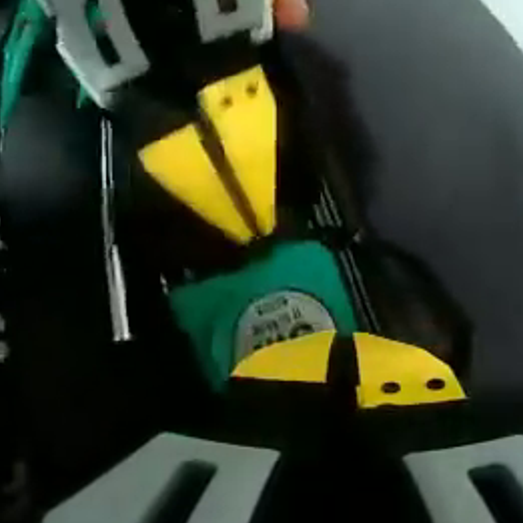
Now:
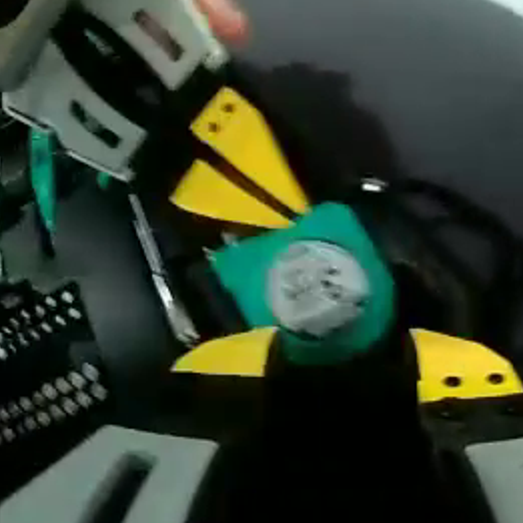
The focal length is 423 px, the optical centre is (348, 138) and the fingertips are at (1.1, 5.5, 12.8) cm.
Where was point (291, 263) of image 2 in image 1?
[267, 314]
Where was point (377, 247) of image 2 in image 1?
[353, 309]
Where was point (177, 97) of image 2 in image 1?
[204, 50]
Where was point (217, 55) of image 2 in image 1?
[267, 30]
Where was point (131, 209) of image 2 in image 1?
[99, 148]
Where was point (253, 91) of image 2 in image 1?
[279, 81]
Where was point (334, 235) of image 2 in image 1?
[317, 288]
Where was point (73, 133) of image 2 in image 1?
[74, 27]
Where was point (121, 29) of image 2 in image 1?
out of view
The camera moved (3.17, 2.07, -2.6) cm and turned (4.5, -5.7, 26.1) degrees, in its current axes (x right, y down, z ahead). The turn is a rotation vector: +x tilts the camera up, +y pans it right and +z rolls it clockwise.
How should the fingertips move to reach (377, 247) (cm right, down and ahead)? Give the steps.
In image 1: (353, 309)
Lens distortion: small
Without the rotation = (353, 309) rotated by (-4.5, 5.7, -26.1) degrees = (481, 320)
Shift in x = 481 - 377 = 104 px
Pixels from centre = 481 - 348 = 133 px
Depth = (focal length * move right - pixels from centre * move ahead) / shift = (423 * 3.17 - 133 * (-2.6)) / 104 = (1340.91 - (-345.8)) / 104 = 1686.71 / 104 = 16.2 cm
Right of the camera ~ 1.2 cm
Down from the camera ~ 4.3 cm
Offset = (right, down, depth) - fingertips = (1.2, 4.3, 16.2) - (1.1, 5.5, 12.8) = (0.1, -1.2, 3.4) cm
Between the fingers? no
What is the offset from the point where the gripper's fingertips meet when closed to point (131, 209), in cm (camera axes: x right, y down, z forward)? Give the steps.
In image 1: (99, 148)
Lens distortion: large, but it mostly cancels out here
Without the rotation = (99, 148) rotated by (-4.5, 5.7, -26.1) degrees = (184, 275)
Shift in y = 275 - 209 = 66 px
Pixels from centre = 275 - 138 = 137 px
Depth = (focal length * move down - pixels from centre * move ahead) / shift = (423 * 2.07 - 137 * (-2.6)) / 66 = (875.61 - (-356.2)) / 66 = 1231.81 / 66 = 18.7 cm
Right of the camera ~ -10.7 cm
Down from the camera ~ 3.5 cm
Offset = (right, down, depth) - fingertips = (-10.7, 3.5, 18.7) - (1.1, 5.5, 12.8) = (-11.8, -2.0, 5.9) cm
Between the fingers? no
